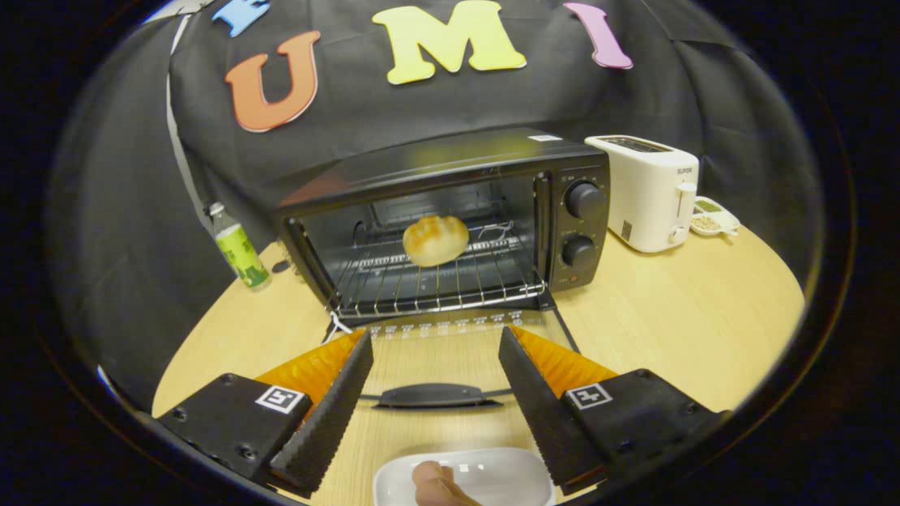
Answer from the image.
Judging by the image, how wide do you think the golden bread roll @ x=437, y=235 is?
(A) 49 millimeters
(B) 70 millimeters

(B)

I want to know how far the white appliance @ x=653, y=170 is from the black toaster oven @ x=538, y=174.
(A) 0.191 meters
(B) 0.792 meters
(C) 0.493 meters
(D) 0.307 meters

(A)

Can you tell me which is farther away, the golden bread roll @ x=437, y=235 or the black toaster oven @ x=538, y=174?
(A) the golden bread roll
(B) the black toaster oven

(A)

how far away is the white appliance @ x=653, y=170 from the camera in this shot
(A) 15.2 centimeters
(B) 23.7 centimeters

(B)

